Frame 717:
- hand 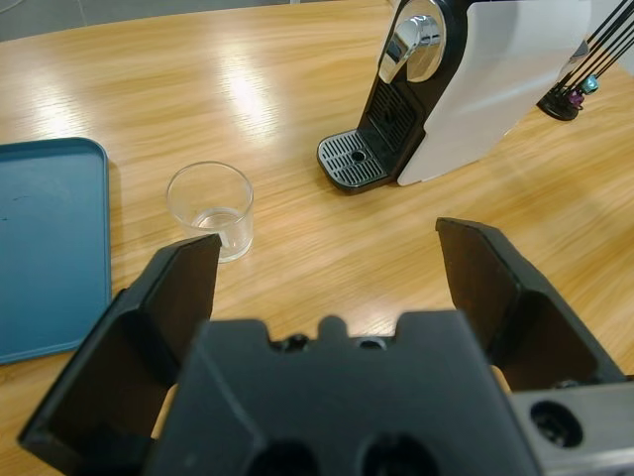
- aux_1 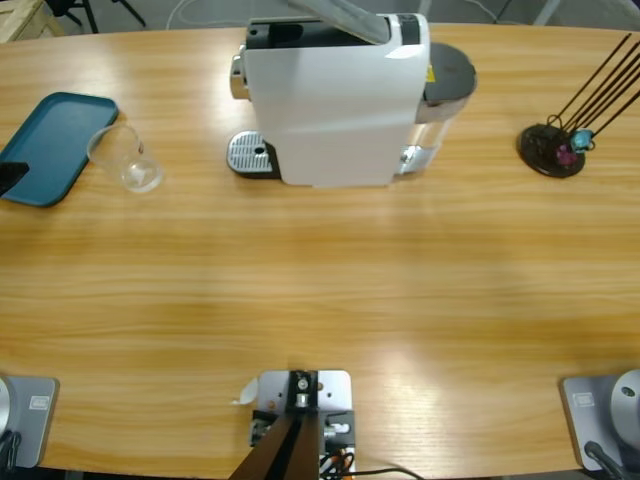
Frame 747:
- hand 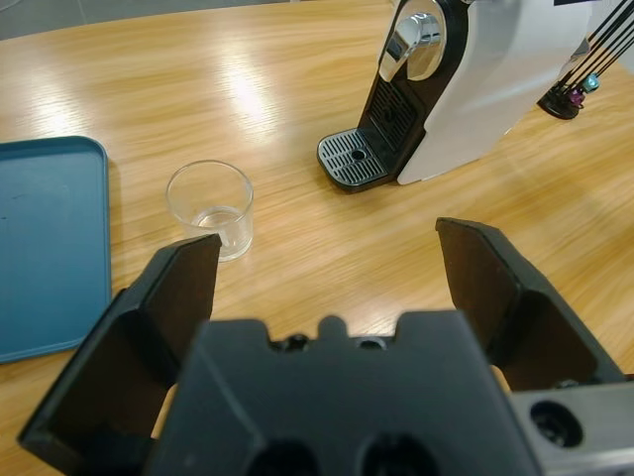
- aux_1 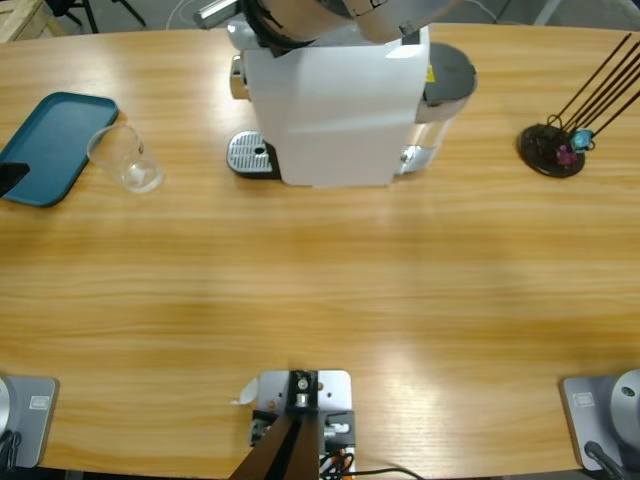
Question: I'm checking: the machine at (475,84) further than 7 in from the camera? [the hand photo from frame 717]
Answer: yes

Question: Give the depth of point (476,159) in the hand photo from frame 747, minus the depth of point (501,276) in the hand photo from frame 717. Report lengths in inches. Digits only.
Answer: 15.0

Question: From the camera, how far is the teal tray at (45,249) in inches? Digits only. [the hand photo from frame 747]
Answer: 11.2

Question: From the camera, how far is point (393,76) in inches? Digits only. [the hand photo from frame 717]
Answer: 10.8

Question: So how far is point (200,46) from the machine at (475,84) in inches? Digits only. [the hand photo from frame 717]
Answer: 15.9

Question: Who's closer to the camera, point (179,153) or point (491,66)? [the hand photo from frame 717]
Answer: point (491,66)

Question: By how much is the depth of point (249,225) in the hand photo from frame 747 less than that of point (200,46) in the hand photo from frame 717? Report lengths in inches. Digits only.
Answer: 6.0

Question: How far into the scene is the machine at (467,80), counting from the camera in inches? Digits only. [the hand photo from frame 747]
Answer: 10.3

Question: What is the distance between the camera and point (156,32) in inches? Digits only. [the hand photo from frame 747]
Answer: 17.2

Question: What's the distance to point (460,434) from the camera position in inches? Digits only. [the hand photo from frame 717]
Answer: 1.6

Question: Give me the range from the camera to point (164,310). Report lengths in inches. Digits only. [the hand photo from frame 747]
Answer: 3.3

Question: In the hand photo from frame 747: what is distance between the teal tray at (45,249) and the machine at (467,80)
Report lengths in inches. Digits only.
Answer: 16.9

